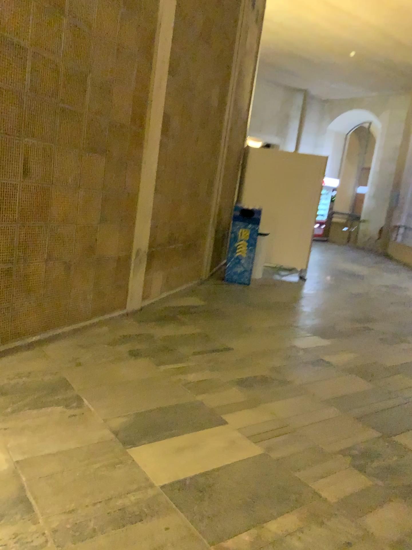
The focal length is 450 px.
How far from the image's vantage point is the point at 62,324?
3.29 metres

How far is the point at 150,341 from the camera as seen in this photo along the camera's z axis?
344 cm

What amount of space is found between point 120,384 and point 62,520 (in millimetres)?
1114

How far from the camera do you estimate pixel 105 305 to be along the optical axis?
373 cm

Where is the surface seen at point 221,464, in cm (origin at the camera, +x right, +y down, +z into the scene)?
(7, 86, 201)

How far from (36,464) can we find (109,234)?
204 centimetres

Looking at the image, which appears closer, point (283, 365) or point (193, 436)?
point (193, 436)

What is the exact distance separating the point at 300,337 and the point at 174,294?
1455 millimetres

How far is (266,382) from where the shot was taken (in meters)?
2.97

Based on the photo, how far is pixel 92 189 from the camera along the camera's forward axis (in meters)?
3.28

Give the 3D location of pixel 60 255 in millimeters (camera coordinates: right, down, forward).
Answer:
(-997, -91, 3125)

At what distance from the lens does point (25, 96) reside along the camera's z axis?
2.61 metres

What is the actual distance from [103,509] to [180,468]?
0.40 metres

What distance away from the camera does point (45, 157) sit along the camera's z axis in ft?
9.26

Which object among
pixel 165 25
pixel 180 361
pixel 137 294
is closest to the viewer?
pixel 180 361

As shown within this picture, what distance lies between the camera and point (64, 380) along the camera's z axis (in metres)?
2.59

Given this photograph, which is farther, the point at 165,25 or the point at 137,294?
the point at 137,294

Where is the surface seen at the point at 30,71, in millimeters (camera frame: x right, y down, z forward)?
(-1004, -1134, 2607)

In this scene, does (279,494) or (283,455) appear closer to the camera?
(279,494)

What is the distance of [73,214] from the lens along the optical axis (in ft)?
10.3

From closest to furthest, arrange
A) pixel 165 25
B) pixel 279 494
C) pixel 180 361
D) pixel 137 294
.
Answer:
1. pixel 279 494
2. pixel 180 361
3. pixel 165 25
4. pixel 137 294

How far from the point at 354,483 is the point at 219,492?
63cm

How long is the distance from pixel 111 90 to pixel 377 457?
113 inches
